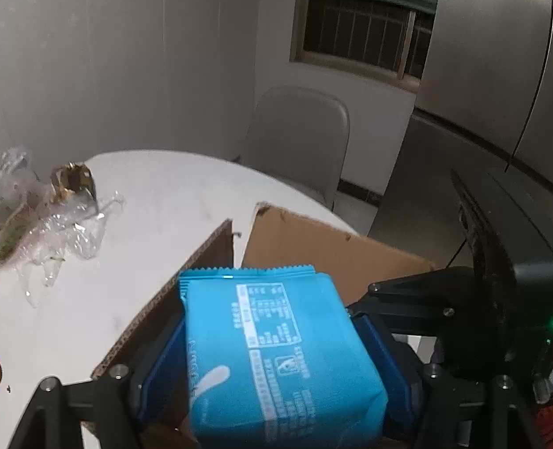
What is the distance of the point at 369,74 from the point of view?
1513 millimetres

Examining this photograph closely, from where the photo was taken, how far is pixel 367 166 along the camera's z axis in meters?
1.894

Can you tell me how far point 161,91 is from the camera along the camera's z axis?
1.172 meters

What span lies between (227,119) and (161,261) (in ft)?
5.255

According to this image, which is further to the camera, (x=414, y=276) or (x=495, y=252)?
(x=414, y=276)

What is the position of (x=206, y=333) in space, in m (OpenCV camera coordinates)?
(-0.023, 0.036, 0.082)

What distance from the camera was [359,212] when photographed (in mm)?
2004

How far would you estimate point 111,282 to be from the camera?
0.337 m

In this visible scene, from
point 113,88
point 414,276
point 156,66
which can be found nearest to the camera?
point 414,276

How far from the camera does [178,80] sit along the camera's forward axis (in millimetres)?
1235

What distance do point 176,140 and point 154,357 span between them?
5.067ft

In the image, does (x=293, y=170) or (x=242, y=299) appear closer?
(x=242, y=299)

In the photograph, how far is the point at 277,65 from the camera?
5.540 ft

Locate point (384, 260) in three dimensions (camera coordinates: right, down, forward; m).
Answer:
(0.079, 0.025, 0.187)

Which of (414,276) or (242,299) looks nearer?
(242,299)

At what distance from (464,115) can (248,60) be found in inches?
57.70

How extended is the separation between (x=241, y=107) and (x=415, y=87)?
3.988 feet

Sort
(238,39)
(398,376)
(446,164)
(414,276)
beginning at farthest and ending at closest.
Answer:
(238,39) > (446,164) > (414,276) > (398,376)

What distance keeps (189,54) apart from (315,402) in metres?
1.577

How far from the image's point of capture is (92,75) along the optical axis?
795 millimetres

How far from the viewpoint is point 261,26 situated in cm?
152.6

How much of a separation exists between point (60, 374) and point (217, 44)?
66.42 inches

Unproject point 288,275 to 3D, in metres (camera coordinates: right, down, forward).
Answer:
(0.005, 0.022, 0.114)
